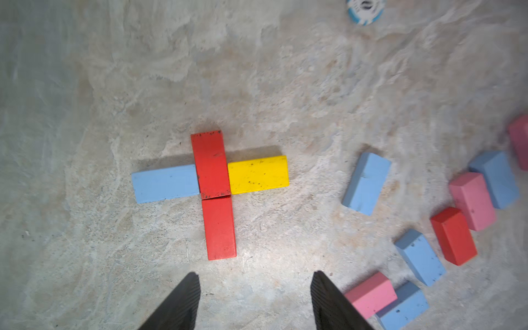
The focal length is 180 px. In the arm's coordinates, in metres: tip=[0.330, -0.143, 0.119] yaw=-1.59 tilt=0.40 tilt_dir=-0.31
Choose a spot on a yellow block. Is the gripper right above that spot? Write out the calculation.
Yellow block: pixel (257, 174)
Going straight down, the gripper lands at: (244, 214)
Error right in the image ~ 0.011 m
Error up in the image ~ 0.041 m
Image right, in the arm's axes = (cos(yaw), sin(yaw)) = (cos(-1.59), sin(-1.59)) = (-0.019, -1.000)
Image up, in the arm's axes = (-sin(yaw), cos(yaw)) = (1.000, -0.019)
Move = error right * image right + error up * image up = 0.011 * (-0.019, -1.000) + 0.041 * (1.000, -0.019) = (0.041, -0.012) m
New position = tip + move = (0.330, -0.143) + (0.041, -0.012) = (0.371, -0.155) m
Length of the move = sqrt(0.041**2 + (-0.012)**2) = 0.043 m
Lined up (within 0.02 m)? 0.043 >= 0.02, so no
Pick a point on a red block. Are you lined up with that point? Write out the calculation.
Red block: pixel (450, 225)
Going straight down, the gripper lands at: (244, 214)
Error right in the image ~ 0.233 m
Error up in the image ~ -0.016 m
Image right, in the arm's axes = (cos(yaw), sin(yaw)) = (cos(-1.59), sin(-1.59)) = (-0.019, -1.000)
Image up, in the arm's axes = (-sin(yaw), cos(yaw)) = (1.000, -0.019)
Move = error right * image right + error up * image up = 0.233 * (-0.019, -1.000) + (-0.016) * (1.000, -0.019) = (-0.020, -0.233) m
New position = tip + move = (0.330, -0.143) + (-0.020, -0.233) = (0.310, -0.376) m
Length of the move = sqrt((-0.020)**2 + (-0.233)**2) = 0.234 m
Lined up (within 0.02 m)? 0.234 >= 0.02, so no
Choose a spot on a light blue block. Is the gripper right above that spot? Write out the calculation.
Light blue block: pixel (173, 182)
Going straight down, the gripper lands at: (244, 214)
Error right in the image ~ -0.069 m
Error up in the image ~ 0.036 m
Image right, in the arm's axes = (cos(yaw), sin(yaw)) = (cos(-1.59), sin(-1.59)) = (-0.019, -1.000)
Image up, in the arm's axes = (-sin(yaw), cos(yaw)) = (1.000, -0.019)
Move = error right * image right + error up * image up = -0.069 * (-0.019, -1.000) + 0.036 * (1.000, -0.019) = (0.037, 0.068) m
New position = tip + move = (0.330, -0.143) + (0.037, 0.068) = (0.367, -0.075) m
Length of the move = sqrt(0.037**2 + 0.068**2) = 0.077 m
Lined up (within 0.02 m)? 0.077 >= 0.02, so no
